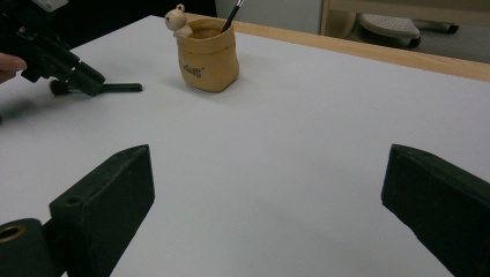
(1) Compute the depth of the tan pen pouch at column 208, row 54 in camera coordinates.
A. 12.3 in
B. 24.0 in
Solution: A
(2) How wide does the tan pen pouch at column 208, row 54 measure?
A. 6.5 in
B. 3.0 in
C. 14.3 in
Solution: B
